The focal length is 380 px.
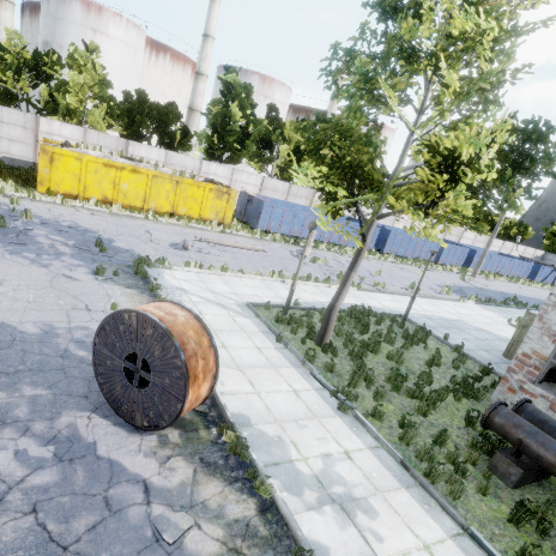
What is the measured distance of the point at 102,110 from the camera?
28435mm

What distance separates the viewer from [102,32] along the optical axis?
1954 inches

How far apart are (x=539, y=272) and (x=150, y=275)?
168 ft

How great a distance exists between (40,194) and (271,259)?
519 inches

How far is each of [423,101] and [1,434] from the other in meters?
10.6

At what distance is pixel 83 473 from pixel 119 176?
67.0 feet

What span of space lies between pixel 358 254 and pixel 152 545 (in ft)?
28.4

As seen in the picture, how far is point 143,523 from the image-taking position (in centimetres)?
471

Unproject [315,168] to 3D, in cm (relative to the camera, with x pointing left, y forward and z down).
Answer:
(-90, 977, -267)

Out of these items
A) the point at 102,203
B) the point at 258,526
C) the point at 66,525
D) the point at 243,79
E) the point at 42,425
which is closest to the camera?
the point at 66,525

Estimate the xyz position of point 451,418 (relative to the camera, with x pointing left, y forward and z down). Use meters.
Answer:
(-4.42, 9.87, 3.64)

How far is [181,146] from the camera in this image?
34.1 metres

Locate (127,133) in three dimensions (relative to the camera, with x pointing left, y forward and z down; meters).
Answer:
(12.77, 32.64, -12.08)

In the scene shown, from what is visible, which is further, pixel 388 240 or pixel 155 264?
pixel 388 240

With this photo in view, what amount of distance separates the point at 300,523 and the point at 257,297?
380 inches

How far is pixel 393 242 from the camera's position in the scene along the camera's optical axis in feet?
117

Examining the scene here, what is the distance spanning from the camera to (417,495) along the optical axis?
22.2 ft

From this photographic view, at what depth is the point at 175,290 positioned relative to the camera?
1289cm

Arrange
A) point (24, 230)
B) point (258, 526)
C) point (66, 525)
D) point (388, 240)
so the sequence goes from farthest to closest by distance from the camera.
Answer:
point (388, 240), point (24, 230), point (258, 526), point (66, 525)

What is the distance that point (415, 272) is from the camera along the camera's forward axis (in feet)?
102

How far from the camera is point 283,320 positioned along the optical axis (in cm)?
1267

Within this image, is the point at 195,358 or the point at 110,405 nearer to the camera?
the point at 195,358

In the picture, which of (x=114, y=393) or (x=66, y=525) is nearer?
(x=66, y=525)
